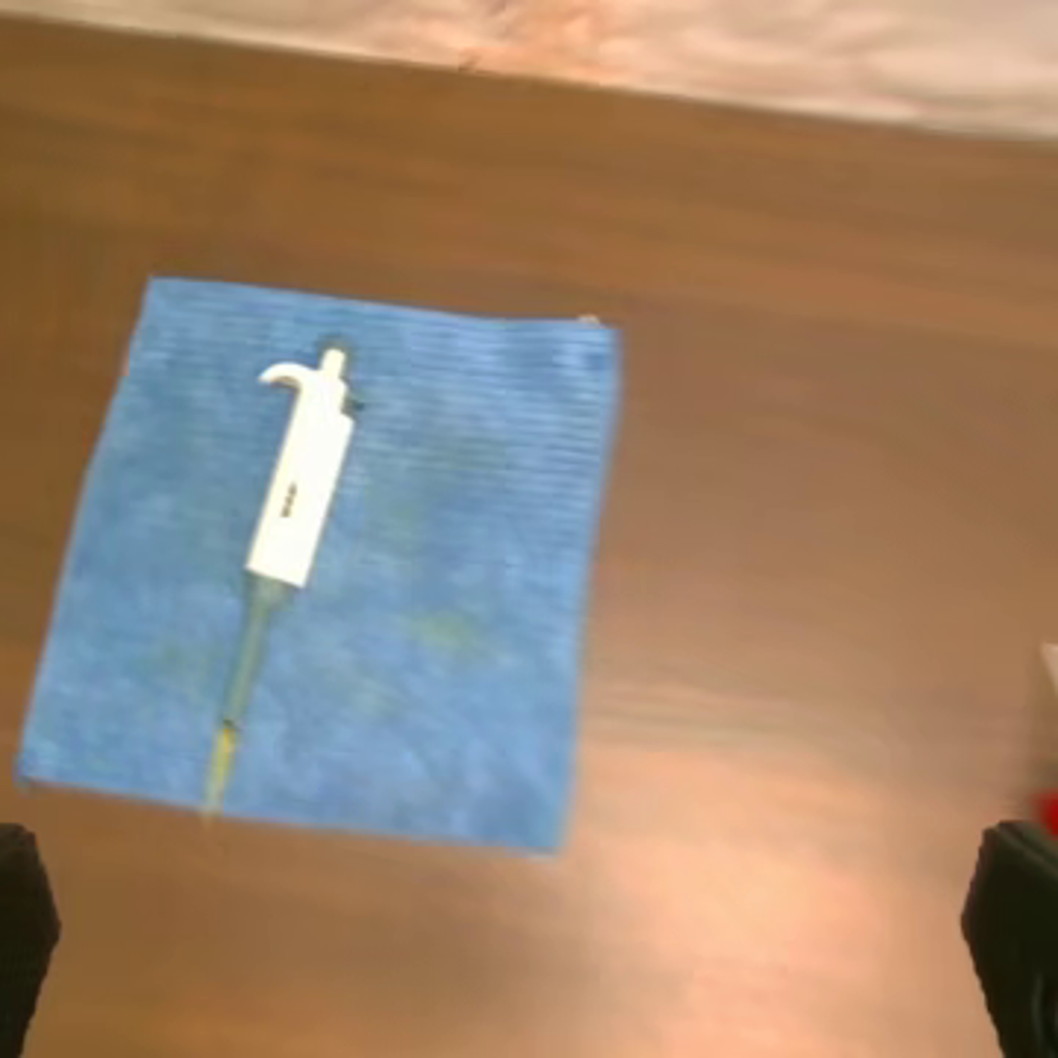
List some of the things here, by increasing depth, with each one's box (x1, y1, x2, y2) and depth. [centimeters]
1. blue cloth: [18, 279, 617, 849], 51.7 cm
2. white pipette: [206, 341, 356, 811], 51.8 cm

